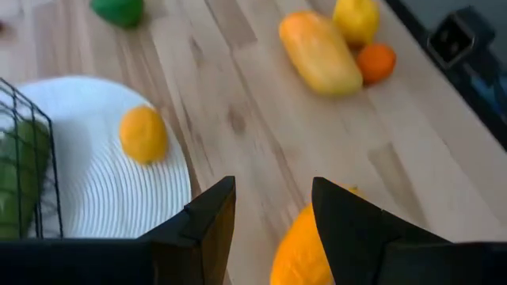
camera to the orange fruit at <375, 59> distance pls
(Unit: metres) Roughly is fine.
0.28
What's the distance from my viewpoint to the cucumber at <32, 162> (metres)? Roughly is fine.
0.29
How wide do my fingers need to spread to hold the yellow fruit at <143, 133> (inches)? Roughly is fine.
2
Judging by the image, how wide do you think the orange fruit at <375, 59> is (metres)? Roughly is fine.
0.04
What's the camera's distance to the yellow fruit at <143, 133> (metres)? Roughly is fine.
0.26
